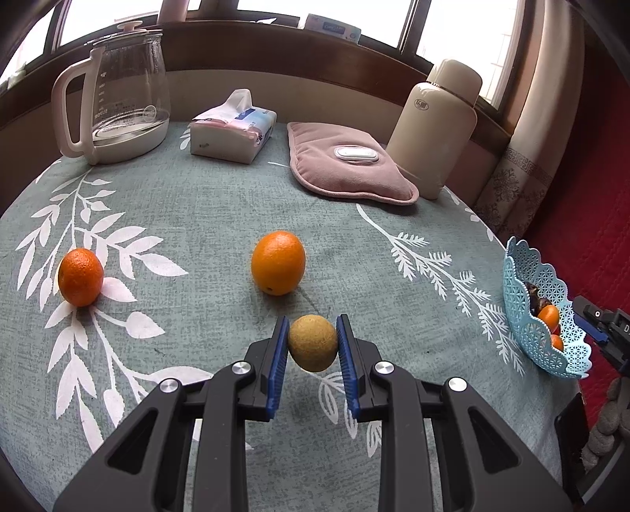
Q1. Is pixel column 262, row 177 located more distant from the camera compared to pixel column 215, row 341?
A1. yep

Q2. Give the depth of pixel column 265, row 136 relative to the camera.
A2. Its depth is about 30.1 centimeters.

Q3. What's the range from the camera to pixel column 308, row 448?
A3. I'd estimate 10.1 centimeters.

Q4. Is pixel column 314, row 214 nearer to the camera than pixel column 384, row 108, or the other way round?
A4. Closer: pixel column 314, row 214

